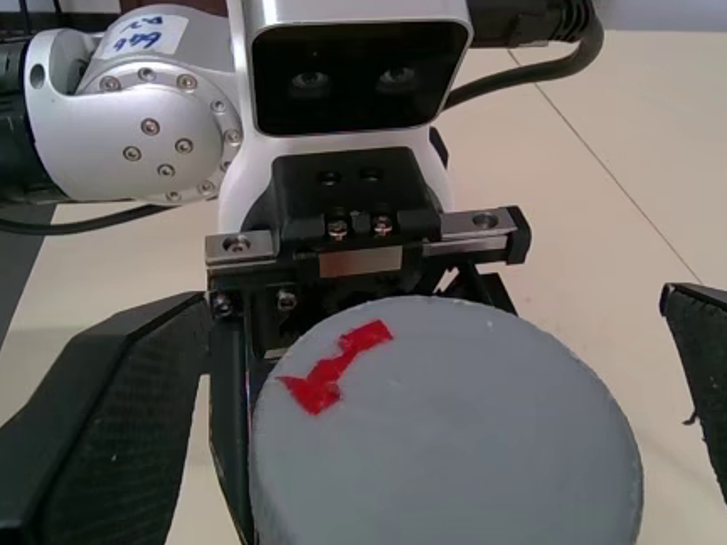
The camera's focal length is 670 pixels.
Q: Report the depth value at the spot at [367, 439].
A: 74 millimetres
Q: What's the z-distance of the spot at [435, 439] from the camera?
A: 75 millimetres
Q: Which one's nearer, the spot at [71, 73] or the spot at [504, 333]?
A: The spot at [504, 333]
